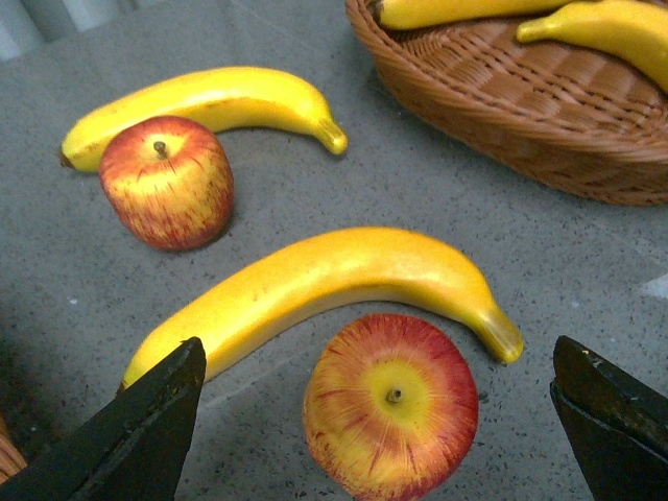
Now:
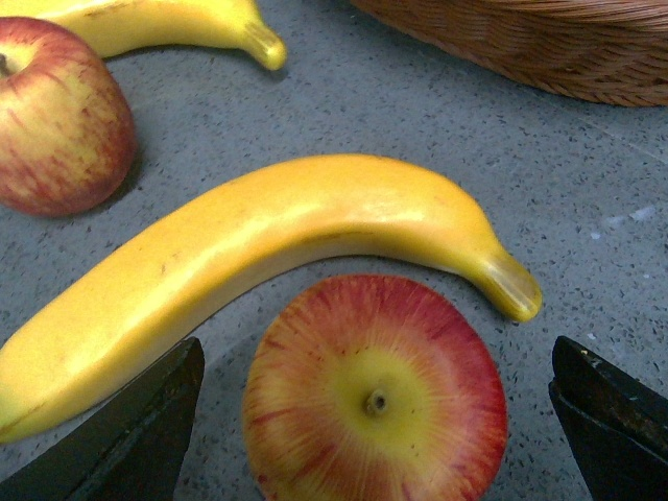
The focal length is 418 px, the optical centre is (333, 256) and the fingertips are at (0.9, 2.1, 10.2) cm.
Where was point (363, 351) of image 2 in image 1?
[390, 362]
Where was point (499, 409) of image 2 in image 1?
[472, 407]
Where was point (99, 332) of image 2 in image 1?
[210, 335]
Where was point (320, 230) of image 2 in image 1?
[365, 280]
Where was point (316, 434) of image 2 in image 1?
[357, 407]
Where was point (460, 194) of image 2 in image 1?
[468, 264]
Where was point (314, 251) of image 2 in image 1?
[358, 295]
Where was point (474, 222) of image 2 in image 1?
[476, 285]
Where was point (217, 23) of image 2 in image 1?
[298, 117]
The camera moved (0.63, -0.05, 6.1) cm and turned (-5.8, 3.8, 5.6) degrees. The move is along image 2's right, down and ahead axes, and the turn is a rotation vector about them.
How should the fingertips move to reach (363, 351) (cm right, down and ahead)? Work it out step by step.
Same point in image 1: (390, 362)
Lens distortion: small
Without the rotation = (390, 362) rotated by (5.8, -3.8, -5.6) degrees = (369, 313)
Disparity in y = 313 - 351 = -38 px
Pixels from centre = 313 - 256 = 57 px
Depth = (focal length × move down - pixels from centre × move ahead) / disparity = (418 × (-0.05) - 57 × 6.1) / (-38) = (-20.9 - 347.7) / (-38) = -368.6 / (-38) = 9.7 cm
Right of the camera = (x - centre x) × depth / focal length = (363 - 333) × 9.7 / 418 = 0.7 cm
Down from the camera = (y - centre y) × depth / focal length = (351 - 256) × 9.7 / 418 = 2.2 cm
Offset = (right, down, depth) - fingertips = (0.7, 2.2, 9.7) - (0.9, 2.1, 10.2) = (-0.2, 0.1, -0.5) cm
Is that point where the fingertips would close? yes
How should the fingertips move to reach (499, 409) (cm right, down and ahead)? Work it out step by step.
Same point in image 1: (472, 407)
Lens distortion: small
Without the rotation = (472, 407) rotated by (5.8, -3.8, -5.6) degrees = (450, 346)
Disparity in y = 346 - 409 = -63 px
Pixels from centre = 346 - 256 = 90 px
Depth = (focal length × move down - pixels from centre × move ahead) / disparity = (418 × (-0.05) - 90 × 6.1) / (-63) = (-20.9 - 549) / (-63) = -569.9 / (-63) = 9.0 cm
Right of the camera = (x - centre x) × depth / focal length = (499 - 333) × 9.0 / 418 = 3.6 cm
Down from the camera = (y - centre y) × depth / focal length = (409 - 256) × 9.0 / 418 = 3.3 cm
Offset = (right, down, depth) - fingertips = (3.6, 3.3, 9.0) - (0.9, 2.1, 10.2) = (2.7, 1.2, -1.2) cm
Is that point where the fingertips would close? maybe
